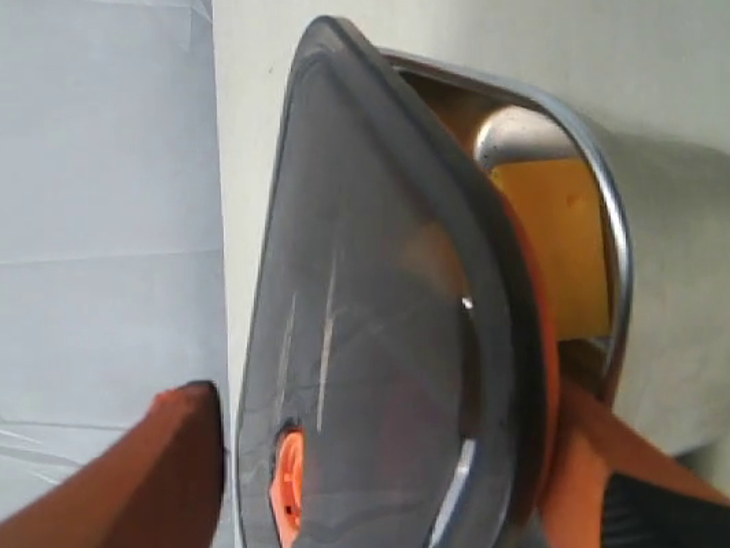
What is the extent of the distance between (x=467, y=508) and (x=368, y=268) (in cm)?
5.3

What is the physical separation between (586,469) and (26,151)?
64.8 cm

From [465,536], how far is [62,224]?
2.032 ft

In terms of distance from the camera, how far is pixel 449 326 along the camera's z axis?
0.112m

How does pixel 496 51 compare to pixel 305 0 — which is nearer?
pixel 496 51

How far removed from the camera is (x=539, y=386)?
0.324 feet

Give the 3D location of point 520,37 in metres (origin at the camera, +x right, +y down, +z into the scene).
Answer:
(0.053, -0.080, 0.227)

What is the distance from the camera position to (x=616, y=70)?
190 mm

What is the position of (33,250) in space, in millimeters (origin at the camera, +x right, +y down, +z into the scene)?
(-307, -22, 634)

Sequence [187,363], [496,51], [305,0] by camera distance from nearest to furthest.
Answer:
1. [496,51]
2. [305,0]
3. [187,363]

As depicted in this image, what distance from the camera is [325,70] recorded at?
16.3 centimetres

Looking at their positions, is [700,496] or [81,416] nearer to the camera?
[700,496]

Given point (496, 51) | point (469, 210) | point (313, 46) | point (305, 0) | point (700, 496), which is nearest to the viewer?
point (700, 496)

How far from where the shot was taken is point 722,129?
161 mm

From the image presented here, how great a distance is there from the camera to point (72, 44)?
2.098ft

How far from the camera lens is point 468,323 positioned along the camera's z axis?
0.107 meters

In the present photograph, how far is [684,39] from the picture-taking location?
17.0 cm

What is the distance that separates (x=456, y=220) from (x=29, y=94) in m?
0.628

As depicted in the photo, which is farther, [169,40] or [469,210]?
[169,40]

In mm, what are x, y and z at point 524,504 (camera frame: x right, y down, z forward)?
(23, 33, 100)

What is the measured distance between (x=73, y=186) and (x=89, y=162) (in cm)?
2.7

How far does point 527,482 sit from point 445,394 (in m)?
0.020

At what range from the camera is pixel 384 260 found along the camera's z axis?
0.442 ft
